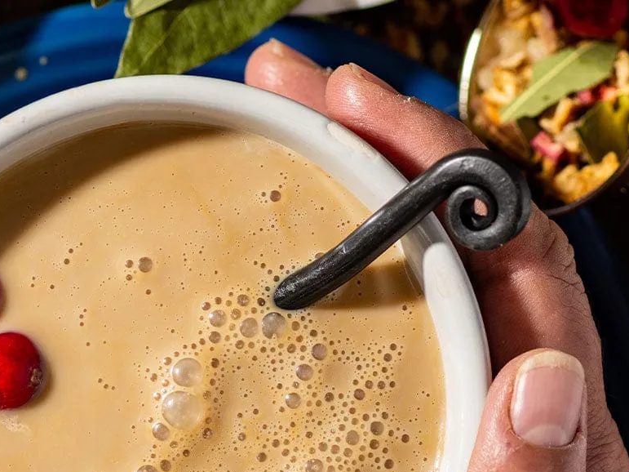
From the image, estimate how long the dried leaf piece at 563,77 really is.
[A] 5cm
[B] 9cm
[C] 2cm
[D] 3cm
D
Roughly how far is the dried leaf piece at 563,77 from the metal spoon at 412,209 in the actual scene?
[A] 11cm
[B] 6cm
A
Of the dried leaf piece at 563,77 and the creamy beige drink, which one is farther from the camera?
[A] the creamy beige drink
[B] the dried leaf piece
B
